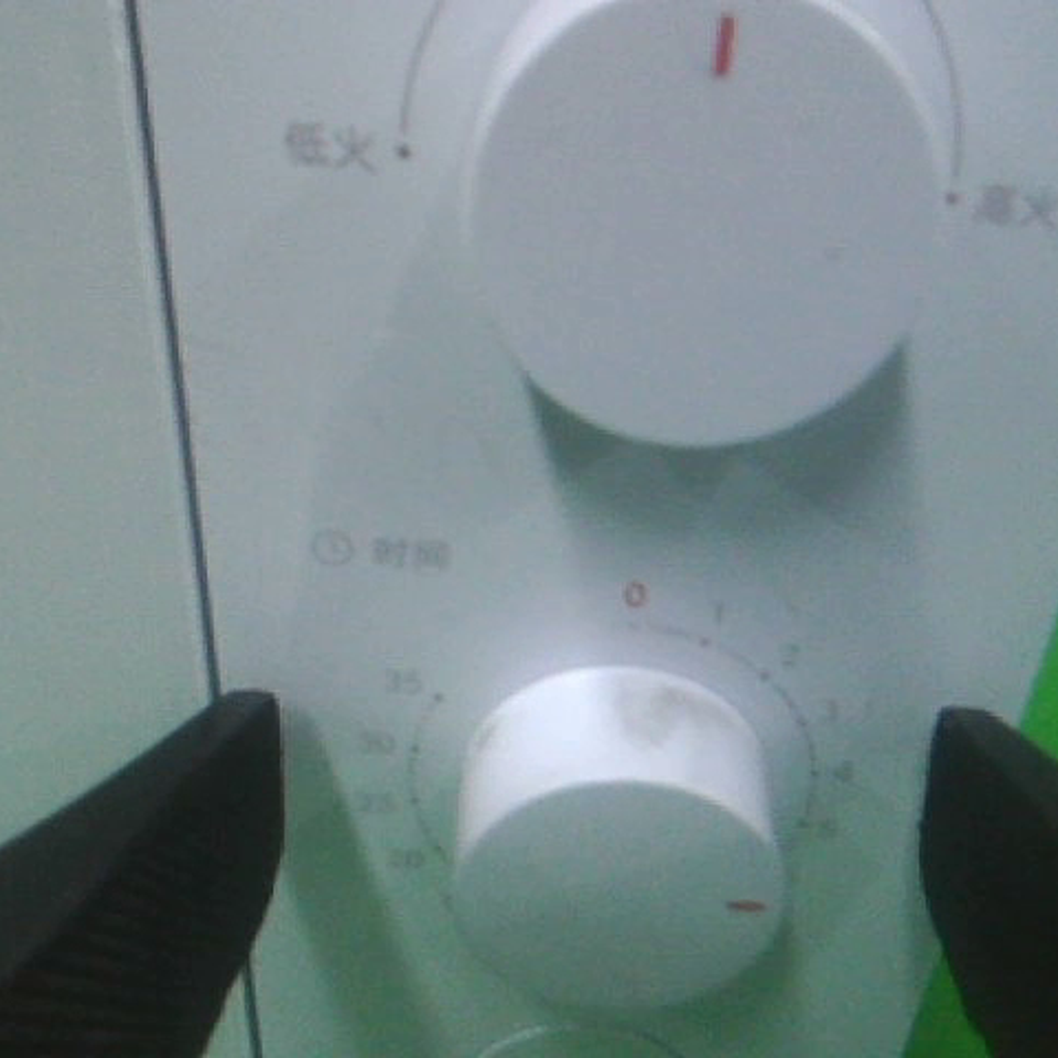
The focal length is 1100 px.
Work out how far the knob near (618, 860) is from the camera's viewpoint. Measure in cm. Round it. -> approximately 11 centimeters
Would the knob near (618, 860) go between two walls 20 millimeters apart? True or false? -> false
